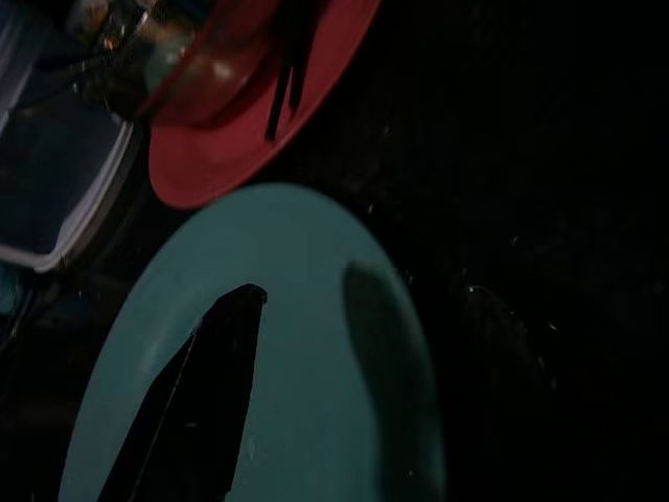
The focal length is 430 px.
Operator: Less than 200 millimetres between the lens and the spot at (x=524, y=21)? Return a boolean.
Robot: true
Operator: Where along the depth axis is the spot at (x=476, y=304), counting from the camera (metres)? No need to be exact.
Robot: 0.09 metres
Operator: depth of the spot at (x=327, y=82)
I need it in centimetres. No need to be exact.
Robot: 15 centimetres
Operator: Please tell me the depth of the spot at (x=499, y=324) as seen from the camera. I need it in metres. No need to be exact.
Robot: 0.08 metres
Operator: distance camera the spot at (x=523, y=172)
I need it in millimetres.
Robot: 120 millimetres
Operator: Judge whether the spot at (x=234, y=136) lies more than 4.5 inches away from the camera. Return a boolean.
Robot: true
